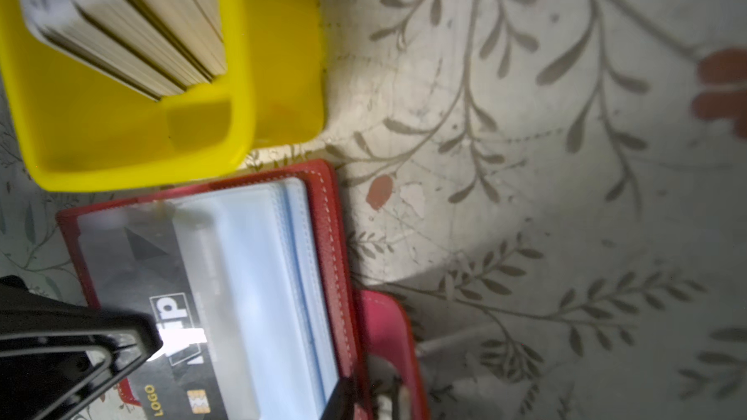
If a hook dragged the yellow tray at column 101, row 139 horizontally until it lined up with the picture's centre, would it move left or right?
right
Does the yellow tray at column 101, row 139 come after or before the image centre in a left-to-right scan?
before
